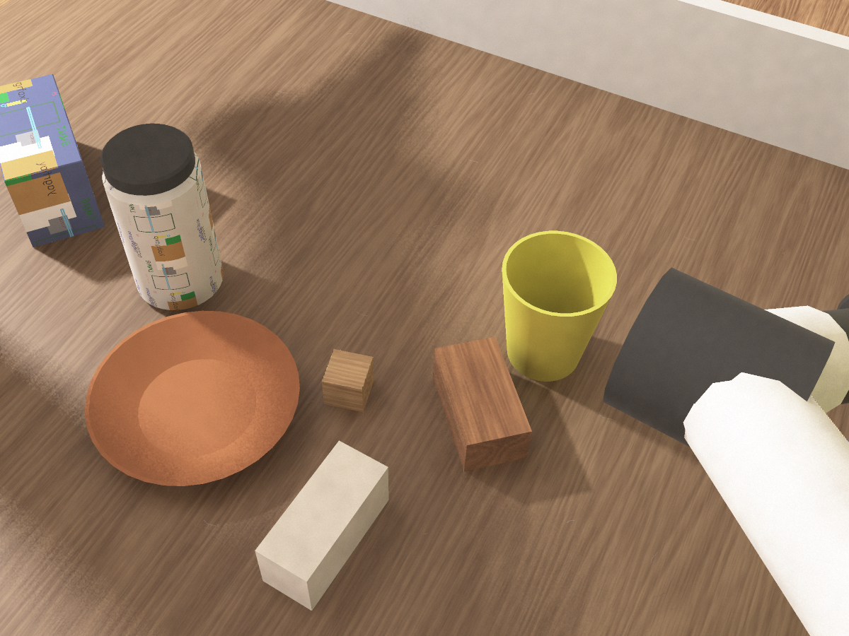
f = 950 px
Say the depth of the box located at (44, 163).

793 mm

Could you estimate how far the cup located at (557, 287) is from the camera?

768 mm

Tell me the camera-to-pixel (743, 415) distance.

432 mm

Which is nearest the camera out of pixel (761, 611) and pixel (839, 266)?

pixel (761, 611)

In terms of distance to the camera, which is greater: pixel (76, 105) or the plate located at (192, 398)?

pixel (76, 105)

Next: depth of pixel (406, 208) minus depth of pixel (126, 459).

194 mm

